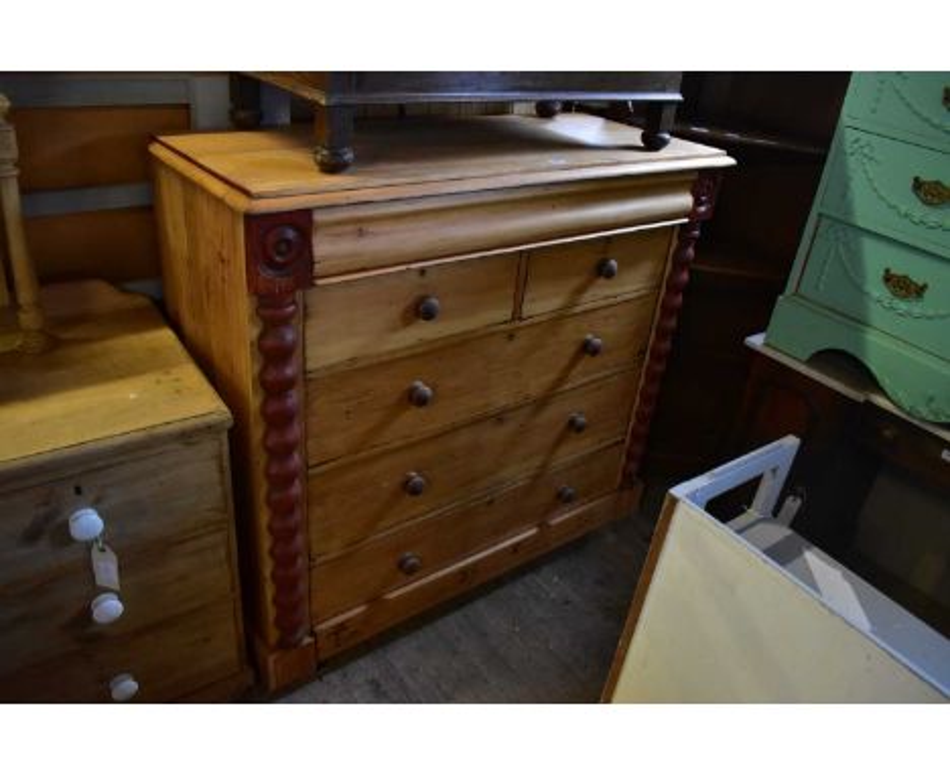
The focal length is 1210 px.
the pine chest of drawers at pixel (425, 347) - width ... 1.37 metres.
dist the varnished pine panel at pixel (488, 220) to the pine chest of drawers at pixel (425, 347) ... 0.33 metres.
